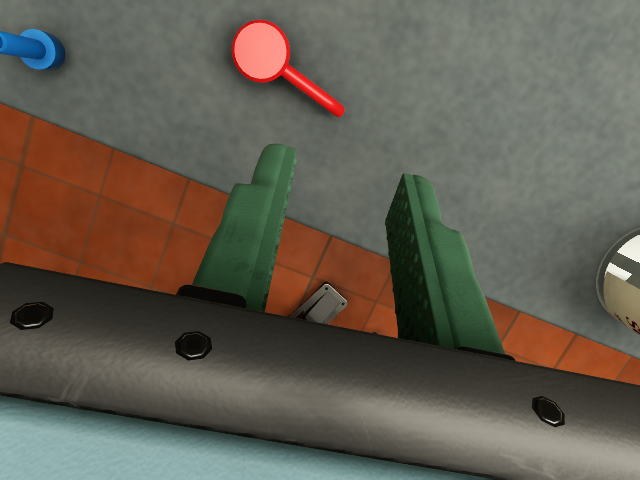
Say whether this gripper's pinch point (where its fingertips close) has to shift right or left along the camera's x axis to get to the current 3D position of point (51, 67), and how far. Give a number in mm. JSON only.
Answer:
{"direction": "left", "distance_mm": 171}

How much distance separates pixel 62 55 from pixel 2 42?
46mm

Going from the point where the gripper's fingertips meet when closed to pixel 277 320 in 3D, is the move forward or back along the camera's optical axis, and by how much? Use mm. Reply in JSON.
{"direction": "back", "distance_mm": 85}

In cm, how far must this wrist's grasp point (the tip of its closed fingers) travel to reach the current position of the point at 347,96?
15.9

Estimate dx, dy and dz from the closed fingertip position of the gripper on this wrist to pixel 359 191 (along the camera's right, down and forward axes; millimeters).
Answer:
(20, -15, 159)

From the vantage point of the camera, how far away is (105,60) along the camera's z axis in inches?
11.04

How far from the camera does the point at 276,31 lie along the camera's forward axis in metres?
0.257

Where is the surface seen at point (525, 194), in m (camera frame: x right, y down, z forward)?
(0.144, -0.032, 0.315)

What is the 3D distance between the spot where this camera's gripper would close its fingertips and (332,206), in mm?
162

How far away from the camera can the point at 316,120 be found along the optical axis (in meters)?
0.296

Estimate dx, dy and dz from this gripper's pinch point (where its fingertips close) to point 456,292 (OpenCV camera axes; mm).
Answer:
(23, 30, -51)

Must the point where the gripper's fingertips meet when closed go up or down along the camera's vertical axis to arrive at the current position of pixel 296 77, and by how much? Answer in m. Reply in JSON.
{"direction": "up", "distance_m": 0.079}

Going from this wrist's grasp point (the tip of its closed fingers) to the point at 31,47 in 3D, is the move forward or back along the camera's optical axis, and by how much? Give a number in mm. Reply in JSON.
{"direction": "forward", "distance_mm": 100}

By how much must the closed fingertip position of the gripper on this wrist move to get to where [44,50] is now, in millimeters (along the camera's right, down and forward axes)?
(-170, -93, 113)

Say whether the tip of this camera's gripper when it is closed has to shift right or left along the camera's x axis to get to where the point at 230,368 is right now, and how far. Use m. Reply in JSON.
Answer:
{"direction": "left", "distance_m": 0.019}

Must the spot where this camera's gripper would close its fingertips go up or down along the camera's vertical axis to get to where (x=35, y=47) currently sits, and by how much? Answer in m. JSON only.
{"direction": "up", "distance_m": 0.091}

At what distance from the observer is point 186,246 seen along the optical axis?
3.979 ft

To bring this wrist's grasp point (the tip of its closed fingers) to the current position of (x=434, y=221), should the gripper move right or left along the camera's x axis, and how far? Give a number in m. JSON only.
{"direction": "right", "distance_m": 0.024}
